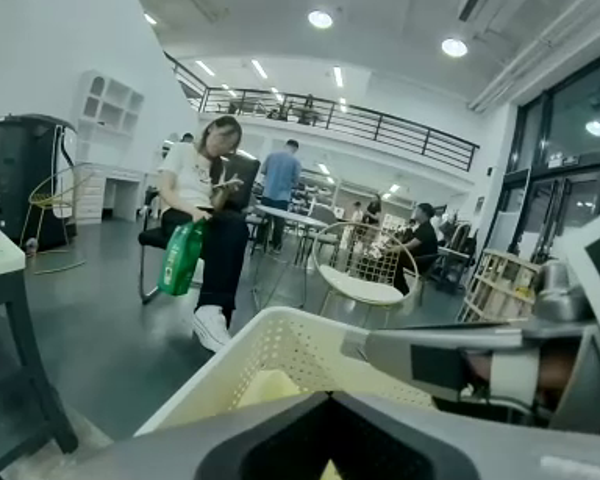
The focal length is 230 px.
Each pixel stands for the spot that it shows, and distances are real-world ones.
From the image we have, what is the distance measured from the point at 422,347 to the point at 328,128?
6.17m

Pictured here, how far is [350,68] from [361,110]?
1242 mm

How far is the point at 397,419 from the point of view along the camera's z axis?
0.07 metres

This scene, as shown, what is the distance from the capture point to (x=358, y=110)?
5417 mm

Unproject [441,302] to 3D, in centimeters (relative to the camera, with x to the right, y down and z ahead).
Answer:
(193.3, 82.1, 281.8)

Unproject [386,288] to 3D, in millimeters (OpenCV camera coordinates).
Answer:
(421, 231, 1082)

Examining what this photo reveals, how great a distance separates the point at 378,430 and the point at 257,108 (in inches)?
281.63

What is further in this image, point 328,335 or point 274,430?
point 328,335

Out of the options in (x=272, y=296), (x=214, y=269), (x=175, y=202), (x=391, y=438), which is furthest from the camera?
(x=272, y=296)

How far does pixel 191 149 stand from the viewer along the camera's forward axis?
1244mm

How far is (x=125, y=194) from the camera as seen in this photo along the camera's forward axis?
10.544 ft

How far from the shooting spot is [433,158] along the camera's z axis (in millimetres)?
4968

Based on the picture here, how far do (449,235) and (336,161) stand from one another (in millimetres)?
3246

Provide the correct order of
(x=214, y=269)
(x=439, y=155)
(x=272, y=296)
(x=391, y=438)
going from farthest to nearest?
(x=439, y=155) > (x=272, y=296) > (x=214, y=269) > (x=391, y=438)

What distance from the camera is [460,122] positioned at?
4836 mm

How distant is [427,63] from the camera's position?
14.207ft

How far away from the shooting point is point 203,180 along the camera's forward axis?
1289 millimetres

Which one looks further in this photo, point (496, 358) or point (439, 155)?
point (439, 155)

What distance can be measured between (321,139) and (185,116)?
9.900 feet

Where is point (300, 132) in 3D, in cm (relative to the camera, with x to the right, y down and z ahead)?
(-1.0, -264.8, 565.3)

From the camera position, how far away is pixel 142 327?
1.05 metres

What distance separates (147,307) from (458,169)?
20.163 ft
